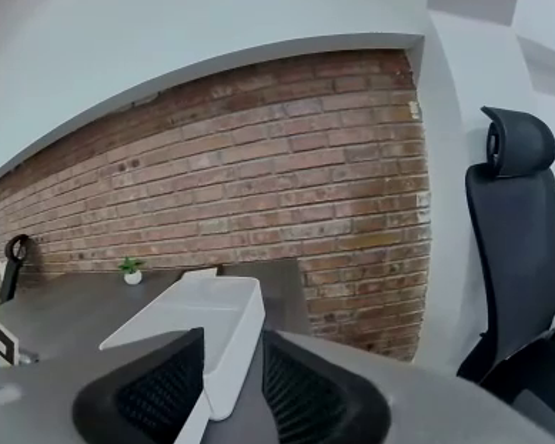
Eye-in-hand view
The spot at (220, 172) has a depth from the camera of 0.703 m.
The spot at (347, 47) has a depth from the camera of 0.570 m.
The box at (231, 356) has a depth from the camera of 0.242 m.
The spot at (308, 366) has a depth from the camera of 0.073 m.
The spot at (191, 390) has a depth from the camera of 0.085 m.
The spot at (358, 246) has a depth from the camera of 0.744 m.
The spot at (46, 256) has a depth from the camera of 0.777 m.
